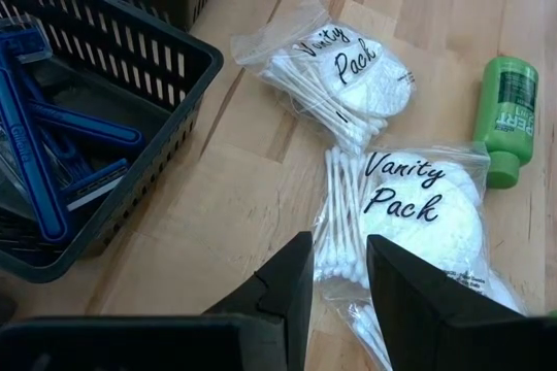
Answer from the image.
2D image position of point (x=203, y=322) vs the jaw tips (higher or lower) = lower
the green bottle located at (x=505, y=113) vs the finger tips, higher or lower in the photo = higher
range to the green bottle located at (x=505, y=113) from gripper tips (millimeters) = 169
